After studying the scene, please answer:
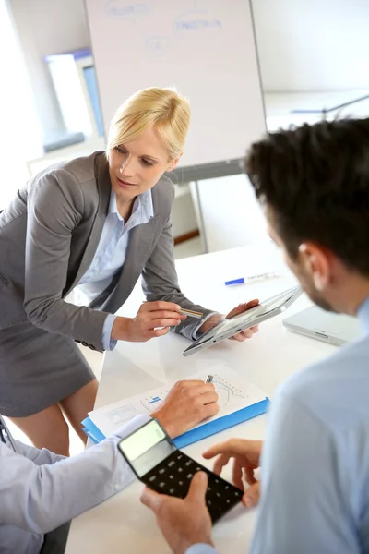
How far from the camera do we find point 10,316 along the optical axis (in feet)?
5.07

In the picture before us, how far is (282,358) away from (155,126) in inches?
23.8

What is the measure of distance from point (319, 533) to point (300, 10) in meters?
2.82

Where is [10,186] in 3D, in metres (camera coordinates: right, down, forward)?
(-0.78, -0.41, 2.66)

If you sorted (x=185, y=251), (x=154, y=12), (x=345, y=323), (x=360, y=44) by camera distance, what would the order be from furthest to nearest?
1. (x=185, y=251)
2. (x=360, y=44)
3. (x=154, y=12)
4. (x=345, y=323)

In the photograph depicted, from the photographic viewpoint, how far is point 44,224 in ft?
4.38

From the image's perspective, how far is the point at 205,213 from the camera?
326 cm

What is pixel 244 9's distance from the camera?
2393 millimetres

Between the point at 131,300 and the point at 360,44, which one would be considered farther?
the point at 360,44

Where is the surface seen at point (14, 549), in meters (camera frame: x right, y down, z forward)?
(-0.29, 0.46, 1.00)

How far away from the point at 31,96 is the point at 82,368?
154 cm

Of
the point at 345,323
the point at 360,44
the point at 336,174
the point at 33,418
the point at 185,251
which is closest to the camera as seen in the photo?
the point at 336,174

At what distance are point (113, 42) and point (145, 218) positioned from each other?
1.13 metres

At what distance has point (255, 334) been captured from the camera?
1387 millimetres

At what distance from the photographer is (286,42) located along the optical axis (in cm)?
296

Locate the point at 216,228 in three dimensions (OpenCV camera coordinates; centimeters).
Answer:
(18, -27, 328)

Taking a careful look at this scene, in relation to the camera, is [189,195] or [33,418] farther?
[189,195]

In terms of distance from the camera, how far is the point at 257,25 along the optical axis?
9.71 ft

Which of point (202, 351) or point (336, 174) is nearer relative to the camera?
point (336, 174)

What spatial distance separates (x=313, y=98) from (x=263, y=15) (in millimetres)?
477

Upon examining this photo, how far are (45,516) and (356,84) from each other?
2651 millimetres

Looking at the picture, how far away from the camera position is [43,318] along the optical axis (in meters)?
1.39

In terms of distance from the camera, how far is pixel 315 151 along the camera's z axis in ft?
2.00
